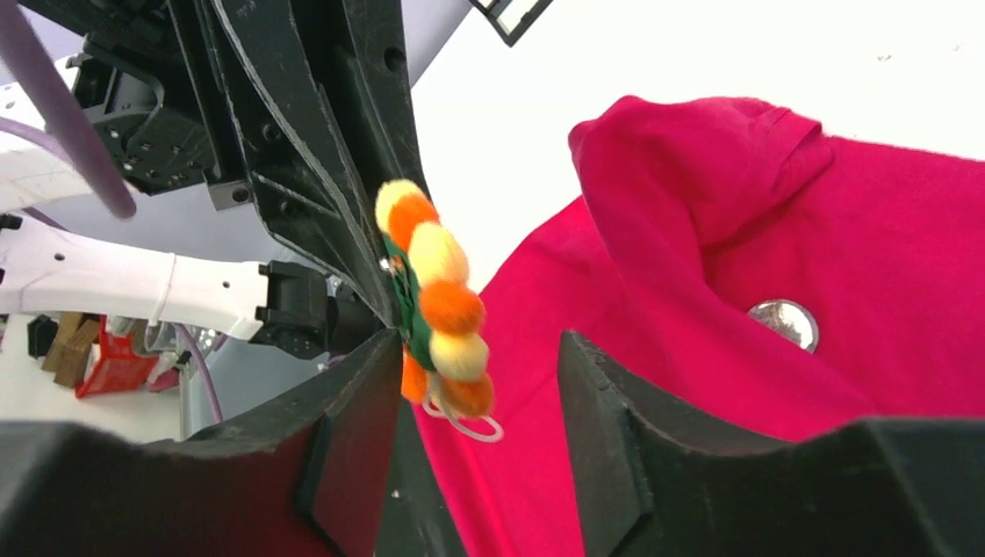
### In a selfie-style mirrored version of this photo, is the round mottled metal disc on the right side?
No

### Suppose the robot wants the round mottled metal disc dead centre in its view. Should it rotate the camera left or right?
Right

